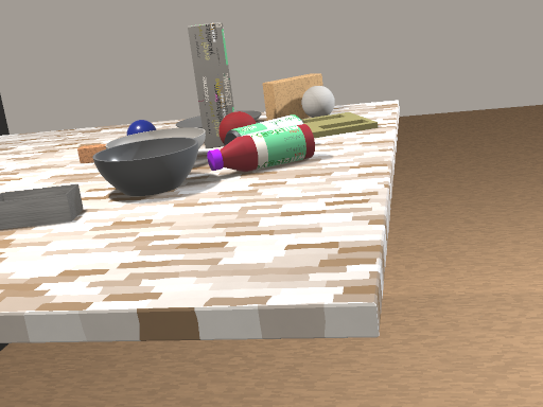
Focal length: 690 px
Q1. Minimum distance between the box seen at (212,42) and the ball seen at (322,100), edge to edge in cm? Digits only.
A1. 16.4

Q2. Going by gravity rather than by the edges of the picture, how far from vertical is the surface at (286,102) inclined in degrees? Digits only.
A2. 0

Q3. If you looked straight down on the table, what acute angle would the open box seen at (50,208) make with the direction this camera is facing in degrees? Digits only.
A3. 88

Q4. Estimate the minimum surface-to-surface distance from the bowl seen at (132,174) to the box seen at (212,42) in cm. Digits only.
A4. 18.0

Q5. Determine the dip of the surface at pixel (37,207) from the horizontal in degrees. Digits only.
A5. 90

